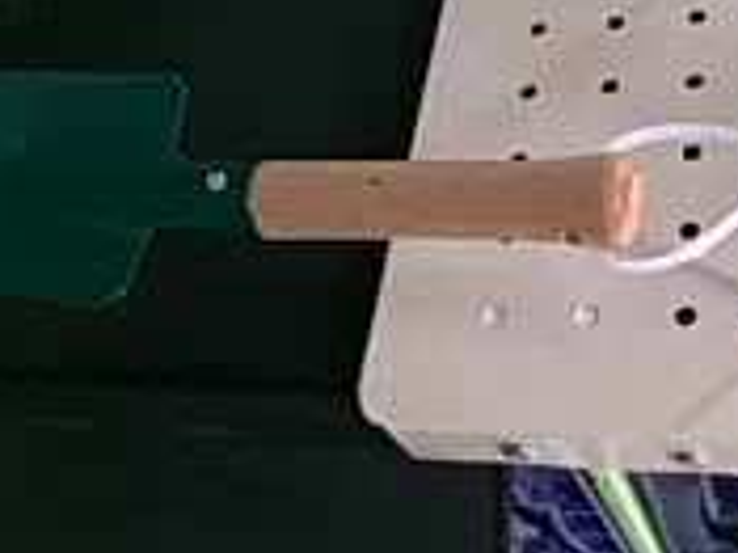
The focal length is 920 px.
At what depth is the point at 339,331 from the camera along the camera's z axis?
0.32m

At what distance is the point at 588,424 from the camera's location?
0.25 m

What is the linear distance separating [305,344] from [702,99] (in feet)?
0.52

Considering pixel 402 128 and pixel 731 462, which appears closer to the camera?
pixel 731 462

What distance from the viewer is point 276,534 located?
31.8cm

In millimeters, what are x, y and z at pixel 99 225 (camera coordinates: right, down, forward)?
(-63, -12, 237)

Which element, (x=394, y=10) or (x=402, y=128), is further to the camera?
(x=394, y=10)

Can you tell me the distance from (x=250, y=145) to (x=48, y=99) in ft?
0.44

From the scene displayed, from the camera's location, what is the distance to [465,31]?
1.117 ft

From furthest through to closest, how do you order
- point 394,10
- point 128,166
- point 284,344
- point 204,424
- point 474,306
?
point 394,10, point 284,344, point 204,424, point 474,306, point 128,166

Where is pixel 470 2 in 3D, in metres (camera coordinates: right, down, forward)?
(0.039, -0.105, 0.347)

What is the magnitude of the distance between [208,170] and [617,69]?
15.3 centimetres

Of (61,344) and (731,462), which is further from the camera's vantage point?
(61,344)

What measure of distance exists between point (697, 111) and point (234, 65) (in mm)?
209

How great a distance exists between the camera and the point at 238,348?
0.34 metres

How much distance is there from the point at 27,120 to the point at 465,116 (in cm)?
13.8

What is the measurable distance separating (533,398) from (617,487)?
0.13 meters

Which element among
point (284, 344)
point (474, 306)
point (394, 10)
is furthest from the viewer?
point (394, 10)

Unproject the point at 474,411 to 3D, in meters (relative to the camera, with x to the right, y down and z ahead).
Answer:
(0.031, 0.039, 0.265)

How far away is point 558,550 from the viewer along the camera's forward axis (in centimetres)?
49.8

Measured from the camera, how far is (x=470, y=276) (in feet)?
0.94

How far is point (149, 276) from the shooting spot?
36.8 cm

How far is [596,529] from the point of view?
0.43 metres
